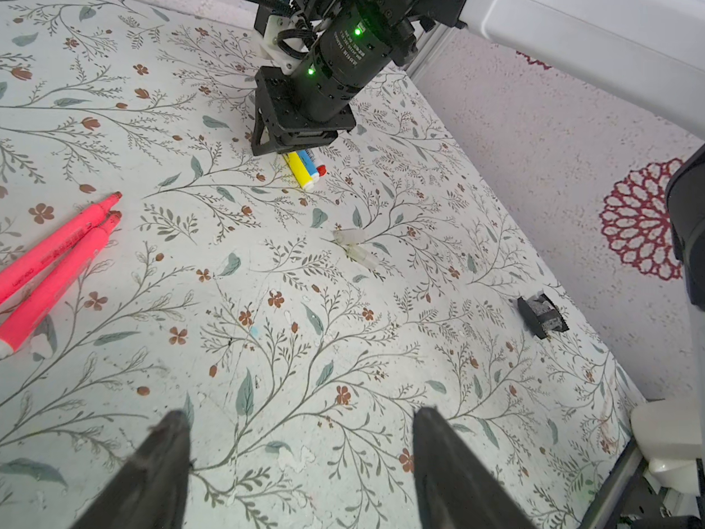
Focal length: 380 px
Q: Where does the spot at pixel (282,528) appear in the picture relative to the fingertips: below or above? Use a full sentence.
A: In the picture, the spot at pixel (282,528) is below the fingertips.
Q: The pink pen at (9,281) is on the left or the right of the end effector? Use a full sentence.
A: The side of the gripper that the pink pen at (9,281) is on is the left.
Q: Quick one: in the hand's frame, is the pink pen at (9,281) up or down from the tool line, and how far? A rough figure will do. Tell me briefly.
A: Go 0.06 meters down.
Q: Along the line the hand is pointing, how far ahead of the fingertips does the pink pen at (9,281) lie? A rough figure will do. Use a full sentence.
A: Counting only the direction the gripper points, the pink pen at (9,281) is ahead of the jaw tips by 0.14 meters.
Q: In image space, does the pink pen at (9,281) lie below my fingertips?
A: No.
